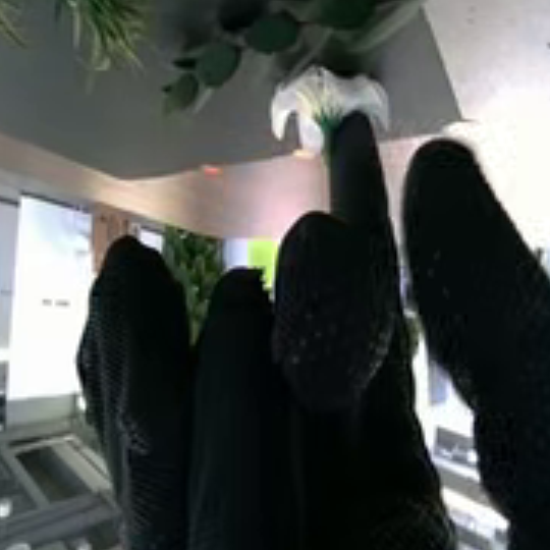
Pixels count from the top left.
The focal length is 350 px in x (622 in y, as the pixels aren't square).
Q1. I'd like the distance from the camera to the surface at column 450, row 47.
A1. That's 109 millimeters.

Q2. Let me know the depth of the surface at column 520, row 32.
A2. That's 99 millimeters.

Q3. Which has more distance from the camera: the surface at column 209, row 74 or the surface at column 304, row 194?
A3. That's the surface at column 304, row 194.

